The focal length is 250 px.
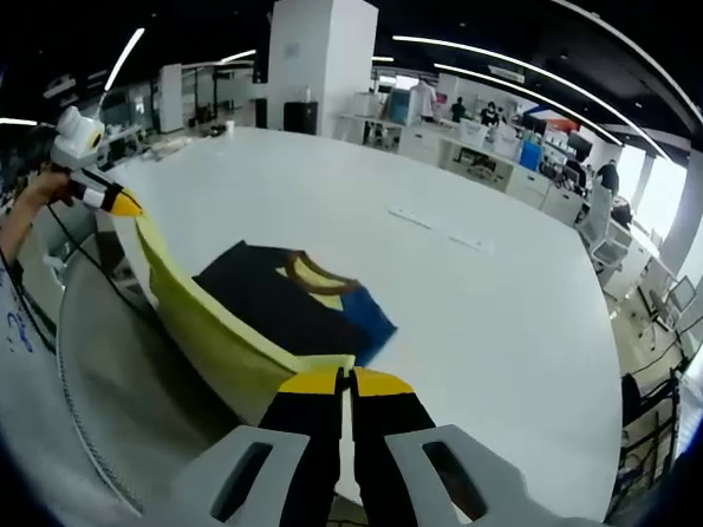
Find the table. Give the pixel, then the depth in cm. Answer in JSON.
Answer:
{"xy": [482, 317], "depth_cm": 39.6}

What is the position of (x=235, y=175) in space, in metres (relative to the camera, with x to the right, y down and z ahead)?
(-0.412, -0.313, 0.787)

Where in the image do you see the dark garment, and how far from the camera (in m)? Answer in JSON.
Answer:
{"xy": [275, 299], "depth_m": 0.382}

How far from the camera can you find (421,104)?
221.0 centimetres

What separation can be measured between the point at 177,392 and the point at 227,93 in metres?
7.368

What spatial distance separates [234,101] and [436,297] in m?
7.310

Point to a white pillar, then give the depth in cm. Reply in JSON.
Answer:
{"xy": [317, 57], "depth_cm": 217.1}

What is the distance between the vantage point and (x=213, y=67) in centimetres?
437.7

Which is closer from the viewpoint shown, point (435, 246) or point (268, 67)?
point (435, 246)

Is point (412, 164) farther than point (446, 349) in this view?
Yes

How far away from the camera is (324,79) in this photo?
2305 mm

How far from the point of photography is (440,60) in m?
4.442

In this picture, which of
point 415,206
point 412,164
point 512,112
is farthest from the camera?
point 512,112

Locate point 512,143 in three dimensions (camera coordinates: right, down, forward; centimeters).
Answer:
(153.5, -113.1, 182.3)

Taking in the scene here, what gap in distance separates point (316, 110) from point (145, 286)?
2852 millimetres

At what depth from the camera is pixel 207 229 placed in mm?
518

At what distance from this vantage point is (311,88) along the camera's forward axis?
243.8 centimetres

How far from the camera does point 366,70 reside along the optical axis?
270.6 centimetres

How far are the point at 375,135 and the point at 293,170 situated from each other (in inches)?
121.28

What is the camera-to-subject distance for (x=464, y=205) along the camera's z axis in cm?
77.4
